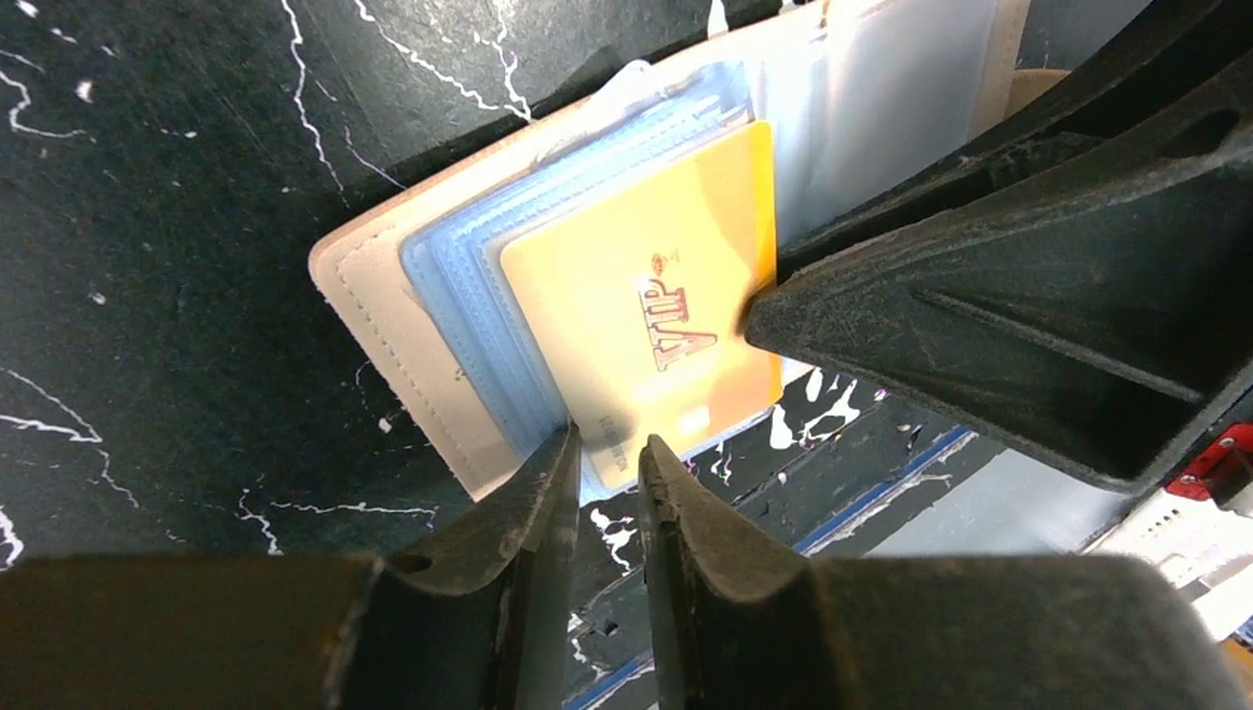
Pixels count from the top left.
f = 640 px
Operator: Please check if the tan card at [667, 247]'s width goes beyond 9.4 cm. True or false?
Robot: false
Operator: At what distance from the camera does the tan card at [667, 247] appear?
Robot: 12.4 cm
